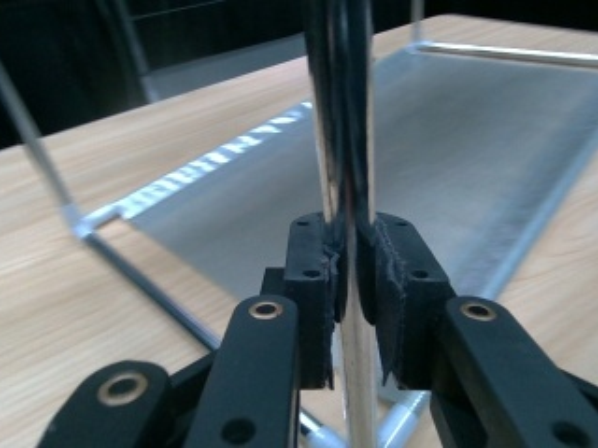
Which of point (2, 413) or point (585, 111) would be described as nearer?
point (2, 413)

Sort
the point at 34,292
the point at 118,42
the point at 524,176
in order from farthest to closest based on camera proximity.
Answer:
the point at 118,42, the point at 524,176, the point at 34,292

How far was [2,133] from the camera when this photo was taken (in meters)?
1.630

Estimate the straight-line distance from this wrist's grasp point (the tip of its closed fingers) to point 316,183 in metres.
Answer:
0.209

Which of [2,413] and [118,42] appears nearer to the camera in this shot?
[2,413]

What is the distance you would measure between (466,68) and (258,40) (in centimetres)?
158.9

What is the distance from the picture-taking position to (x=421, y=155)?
1.083 feet

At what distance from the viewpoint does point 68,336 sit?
0.229 m

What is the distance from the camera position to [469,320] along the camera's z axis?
0.220 ft

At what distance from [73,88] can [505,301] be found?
1.604m

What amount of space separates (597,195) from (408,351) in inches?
10.15

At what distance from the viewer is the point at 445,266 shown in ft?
0.756

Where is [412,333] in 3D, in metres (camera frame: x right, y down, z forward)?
(0.022, 0.021, 0.077)

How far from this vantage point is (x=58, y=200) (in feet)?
1.122

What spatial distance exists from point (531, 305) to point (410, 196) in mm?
112

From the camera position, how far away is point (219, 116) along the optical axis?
0.457 m

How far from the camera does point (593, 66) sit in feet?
1.401

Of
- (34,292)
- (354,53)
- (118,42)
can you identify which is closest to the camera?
(354,53)

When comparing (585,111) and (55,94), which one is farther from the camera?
(55,94)

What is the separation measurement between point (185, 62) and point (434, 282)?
1.892 metres

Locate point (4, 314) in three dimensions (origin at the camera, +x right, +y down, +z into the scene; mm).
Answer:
(-180, 56, 251)

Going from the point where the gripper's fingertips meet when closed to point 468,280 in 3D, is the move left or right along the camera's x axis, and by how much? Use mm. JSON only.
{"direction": "right", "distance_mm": 80}

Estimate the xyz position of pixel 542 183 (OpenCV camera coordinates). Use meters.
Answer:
(0.170, -0.028, 0.278)

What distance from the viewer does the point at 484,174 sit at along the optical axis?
29.7 centimetres

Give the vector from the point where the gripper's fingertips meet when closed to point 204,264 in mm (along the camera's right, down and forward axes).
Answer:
(-73, 18, 149)

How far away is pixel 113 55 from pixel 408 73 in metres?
1.555

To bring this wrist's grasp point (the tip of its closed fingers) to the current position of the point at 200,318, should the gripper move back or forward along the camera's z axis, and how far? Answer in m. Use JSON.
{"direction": "forward", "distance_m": 0.114}
